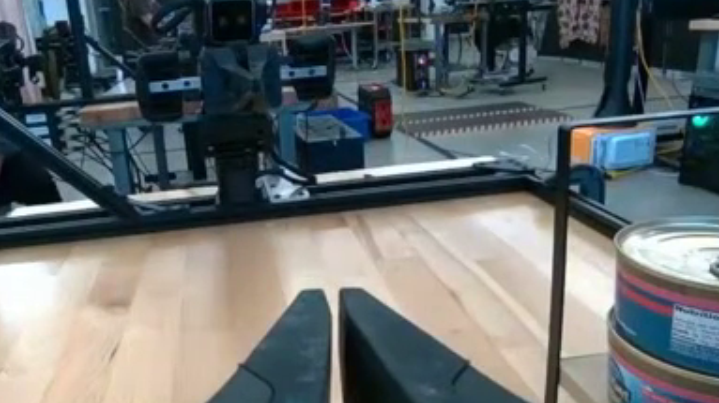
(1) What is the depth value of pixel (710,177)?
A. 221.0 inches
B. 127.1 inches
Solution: B
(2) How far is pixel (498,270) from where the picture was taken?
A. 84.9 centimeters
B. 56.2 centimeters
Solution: B
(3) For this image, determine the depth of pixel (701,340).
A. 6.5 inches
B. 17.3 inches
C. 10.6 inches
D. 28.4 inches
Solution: C
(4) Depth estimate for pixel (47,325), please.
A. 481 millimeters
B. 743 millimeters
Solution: A
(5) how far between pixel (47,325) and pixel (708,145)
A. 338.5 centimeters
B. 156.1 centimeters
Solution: A
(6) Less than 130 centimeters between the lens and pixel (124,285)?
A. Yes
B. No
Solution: A
